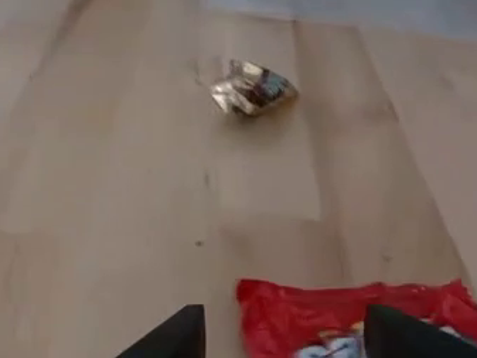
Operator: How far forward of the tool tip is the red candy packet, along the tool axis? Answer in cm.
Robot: Still 2.0 centimetres.
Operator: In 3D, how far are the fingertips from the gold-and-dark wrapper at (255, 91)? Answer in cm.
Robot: 13.6 centimetres.
